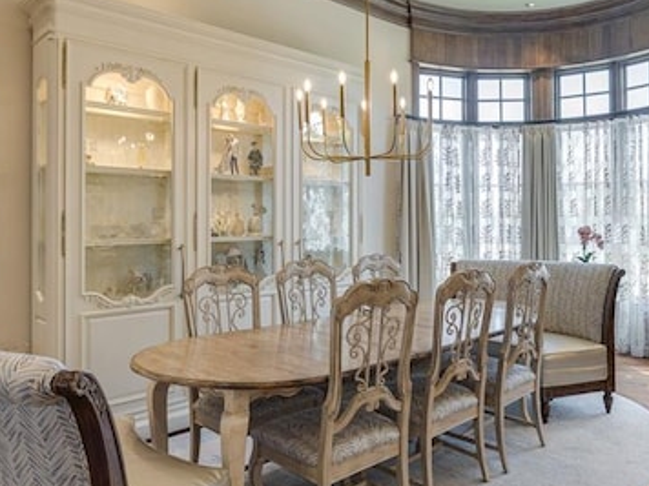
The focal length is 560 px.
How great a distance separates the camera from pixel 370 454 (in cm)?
225

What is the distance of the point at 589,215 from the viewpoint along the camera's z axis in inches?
203

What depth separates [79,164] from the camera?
333cm

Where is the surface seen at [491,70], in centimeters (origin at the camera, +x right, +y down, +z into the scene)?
(175, -182, 560)

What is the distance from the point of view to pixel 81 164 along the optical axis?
131 inches

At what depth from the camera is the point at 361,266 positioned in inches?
155

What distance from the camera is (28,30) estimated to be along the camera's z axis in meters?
3.44

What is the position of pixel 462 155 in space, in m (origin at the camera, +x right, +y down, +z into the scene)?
(1.44, -0.91, 5.63)

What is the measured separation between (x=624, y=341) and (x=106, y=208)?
4.56m

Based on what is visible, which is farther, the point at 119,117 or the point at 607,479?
the point at 119,117

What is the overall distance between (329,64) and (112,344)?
2463mm

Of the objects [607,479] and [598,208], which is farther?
[598,208]

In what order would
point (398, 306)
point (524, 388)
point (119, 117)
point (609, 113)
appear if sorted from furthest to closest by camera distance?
point (609, 113) > point (119, 117) > point (524, 388) > point (398, 306)

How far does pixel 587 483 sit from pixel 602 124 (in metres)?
3.63

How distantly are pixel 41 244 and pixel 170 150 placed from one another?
0.88 m

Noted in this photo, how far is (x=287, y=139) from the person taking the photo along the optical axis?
418cm

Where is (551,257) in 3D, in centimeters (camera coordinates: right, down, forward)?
(228, 15, 534)

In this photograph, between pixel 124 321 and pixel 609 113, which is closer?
pixel 124 321

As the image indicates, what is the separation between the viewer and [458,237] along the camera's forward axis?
5675mm

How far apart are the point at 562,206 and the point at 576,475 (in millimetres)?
3247

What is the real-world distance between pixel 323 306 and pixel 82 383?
8.14 feet

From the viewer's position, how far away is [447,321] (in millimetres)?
2527

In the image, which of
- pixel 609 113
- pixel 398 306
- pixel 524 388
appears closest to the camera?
pixel 398 306
